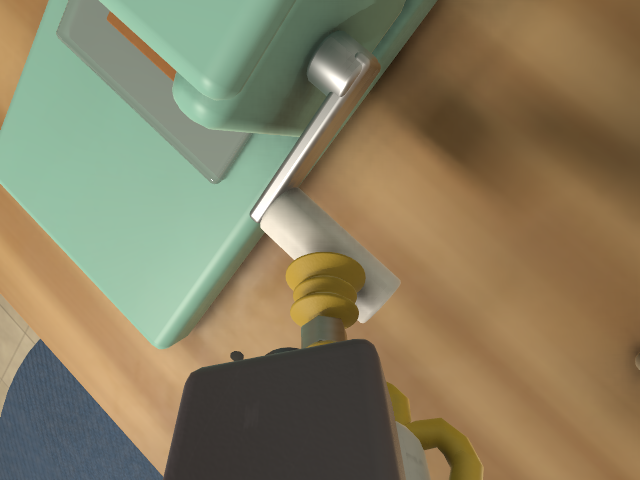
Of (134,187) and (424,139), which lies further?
(134,187)

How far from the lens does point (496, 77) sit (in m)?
0.18

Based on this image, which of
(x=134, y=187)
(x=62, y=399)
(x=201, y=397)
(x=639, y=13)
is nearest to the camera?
(x=201, y=397)

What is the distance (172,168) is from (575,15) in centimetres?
19.1

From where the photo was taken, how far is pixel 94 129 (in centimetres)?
23.0

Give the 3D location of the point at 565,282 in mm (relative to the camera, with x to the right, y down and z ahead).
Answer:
(109, 19, 188)

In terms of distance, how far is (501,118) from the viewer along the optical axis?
0.18 m

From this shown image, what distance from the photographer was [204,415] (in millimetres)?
61

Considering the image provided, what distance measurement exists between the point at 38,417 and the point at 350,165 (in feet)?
6.71

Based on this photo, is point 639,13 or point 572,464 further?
point 572,464

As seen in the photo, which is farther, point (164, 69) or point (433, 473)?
point (433, 473)

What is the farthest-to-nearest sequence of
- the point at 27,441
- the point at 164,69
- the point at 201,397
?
the point at 27,441 > the point at 164,69 > the point at 201,397

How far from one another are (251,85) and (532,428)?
7.94 inches

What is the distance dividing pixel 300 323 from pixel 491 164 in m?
0.12

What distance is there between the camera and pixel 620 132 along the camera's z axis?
0.17 metres

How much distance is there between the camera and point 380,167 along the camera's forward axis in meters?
0.21

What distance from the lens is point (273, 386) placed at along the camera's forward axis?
0.204ft

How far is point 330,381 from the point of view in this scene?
0.199 ft

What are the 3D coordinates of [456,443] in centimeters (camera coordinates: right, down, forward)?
(2.8, 4.1, 8.6)

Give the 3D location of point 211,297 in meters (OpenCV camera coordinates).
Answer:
(-0.062, 0.033, 0.241)

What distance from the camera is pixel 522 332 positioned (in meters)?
0.20

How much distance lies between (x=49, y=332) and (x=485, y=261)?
12.40 inches

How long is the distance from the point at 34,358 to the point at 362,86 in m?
1.97
